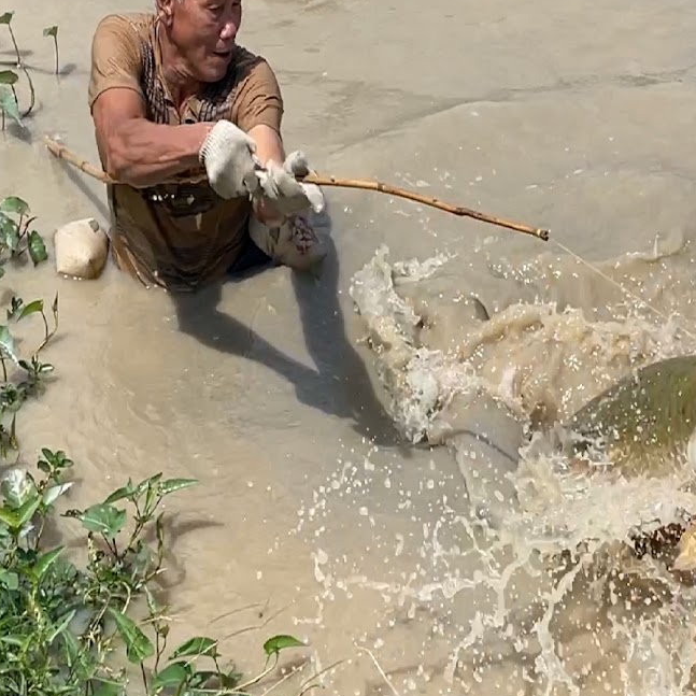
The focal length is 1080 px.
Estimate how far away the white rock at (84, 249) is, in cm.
401.6
